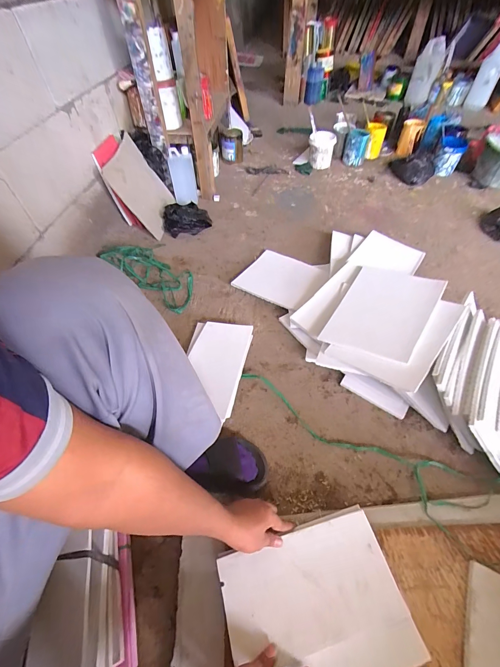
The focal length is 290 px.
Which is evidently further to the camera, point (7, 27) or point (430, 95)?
point (430, 95)

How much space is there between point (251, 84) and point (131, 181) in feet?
4.233

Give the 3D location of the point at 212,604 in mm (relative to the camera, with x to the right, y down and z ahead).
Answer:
(-62, 454, 493)

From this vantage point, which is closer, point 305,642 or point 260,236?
point 305,642

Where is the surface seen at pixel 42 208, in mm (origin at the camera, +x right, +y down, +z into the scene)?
(-564, -340, 799)

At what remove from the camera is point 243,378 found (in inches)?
30.87

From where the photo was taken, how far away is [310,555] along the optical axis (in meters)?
0.518

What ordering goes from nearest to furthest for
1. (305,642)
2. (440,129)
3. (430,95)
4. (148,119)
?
1. (305,642)
2. (148,119)
3. (440,129)
4. (430,95)

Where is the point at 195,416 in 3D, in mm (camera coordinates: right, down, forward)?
(-92, 139, 496)

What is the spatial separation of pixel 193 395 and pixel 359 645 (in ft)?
1.514

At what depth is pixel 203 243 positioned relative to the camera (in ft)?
3.645

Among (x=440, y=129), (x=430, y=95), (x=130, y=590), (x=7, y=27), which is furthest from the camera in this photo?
(x=430, y=95)

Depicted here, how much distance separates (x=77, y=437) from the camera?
0.266 metres

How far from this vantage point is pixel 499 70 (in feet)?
5.137

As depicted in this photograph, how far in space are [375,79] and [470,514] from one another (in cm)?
241.4

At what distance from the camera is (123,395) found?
34.9 cm

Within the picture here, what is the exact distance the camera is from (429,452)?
651 millimetres

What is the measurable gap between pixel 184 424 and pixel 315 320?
1.595 feet

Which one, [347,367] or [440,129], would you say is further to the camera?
[440,129]

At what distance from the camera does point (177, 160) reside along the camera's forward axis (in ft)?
3.718

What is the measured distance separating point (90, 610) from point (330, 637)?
0.367 meters

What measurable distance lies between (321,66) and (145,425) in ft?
7.271

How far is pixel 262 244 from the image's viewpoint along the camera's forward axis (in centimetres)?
111.4
